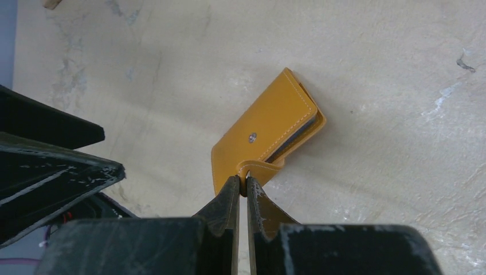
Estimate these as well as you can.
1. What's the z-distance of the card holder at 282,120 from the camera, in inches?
6.8 in.
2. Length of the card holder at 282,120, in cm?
10.3 cm.
